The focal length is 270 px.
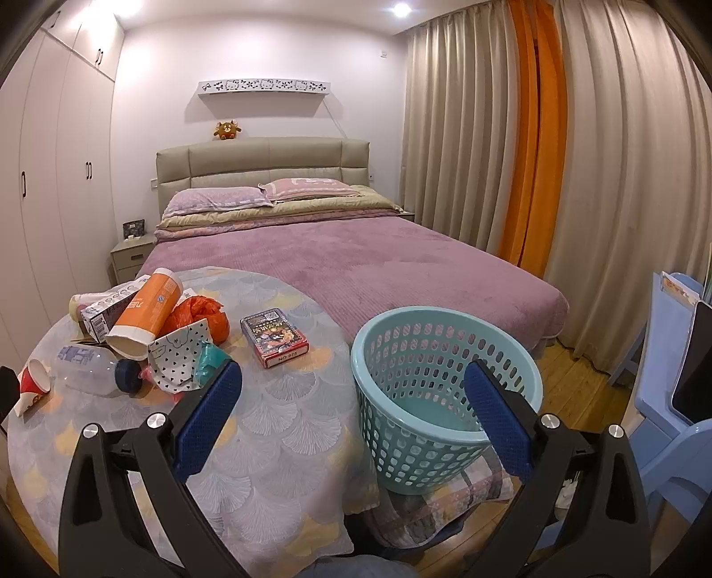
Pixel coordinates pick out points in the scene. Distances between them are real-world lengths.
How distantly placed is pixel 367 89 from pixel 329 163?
92.7cm

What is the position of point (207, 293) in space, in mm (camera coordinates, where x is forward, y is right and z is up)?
(427, -259, -7)

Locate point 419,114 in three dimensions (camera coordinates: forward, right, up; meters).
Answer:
(2.183, 0.603, 1.662)

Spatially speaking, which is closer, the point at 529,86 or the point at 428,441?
the point at 428,441

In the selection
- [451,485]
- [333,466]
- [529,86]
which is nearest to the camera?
[333,466]

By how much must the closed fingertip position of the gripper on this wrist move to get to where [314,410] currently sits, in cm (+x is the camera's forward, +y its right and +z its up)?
(11.9, -4.2, -8.2)

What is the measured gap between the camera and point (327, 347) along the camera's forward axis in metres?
0.335

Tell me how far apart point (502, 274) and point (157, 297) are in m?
1.193

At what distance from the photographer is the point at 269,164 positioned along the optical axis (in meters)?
1.978

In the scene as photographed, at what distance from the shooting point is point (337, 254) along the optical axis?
3.835 ft

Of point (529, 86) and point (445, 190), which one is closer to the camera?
point (529, 86)

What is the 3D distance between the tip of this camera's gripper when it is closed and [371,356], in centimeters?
27.6

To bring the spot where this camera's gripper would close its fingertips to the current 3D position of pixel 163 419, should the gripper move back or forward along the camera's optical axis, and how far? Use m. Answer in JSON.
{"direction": "back", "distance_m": 0.069}

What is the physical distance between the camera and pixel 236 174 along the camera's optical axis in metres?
1.875

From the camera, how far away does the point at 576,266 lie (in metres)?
1.233

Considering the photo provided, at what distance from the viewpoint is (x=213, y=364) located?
0.799 feet

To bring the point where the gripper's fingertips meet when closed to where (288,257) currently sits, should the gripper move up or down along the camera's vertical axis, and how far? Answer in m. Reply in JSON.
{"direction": "up", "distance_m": 0.169}

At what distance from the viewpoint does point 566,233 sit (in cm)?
125.7

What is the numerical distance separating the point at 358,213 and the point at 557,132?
1495mm

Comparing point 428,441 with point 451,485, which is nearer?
point 428,441

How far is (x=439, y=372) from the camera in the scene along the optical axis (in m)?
0.469

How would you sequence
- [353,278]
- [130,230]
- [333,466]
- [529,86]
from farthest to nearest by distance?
[130,230] → [529,86] → [353,278] → [333,466]

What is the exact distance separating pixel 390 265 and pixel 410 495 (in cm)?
85.2

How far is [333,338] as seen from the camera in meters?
0.352

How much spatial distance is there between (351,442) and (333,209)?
1.697 meters

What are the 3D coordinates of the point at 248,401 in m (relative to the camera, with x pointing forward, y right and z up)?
(0.249, -0.110, -0.114)

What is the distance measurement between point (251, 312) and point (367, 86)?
268.9 centimetres
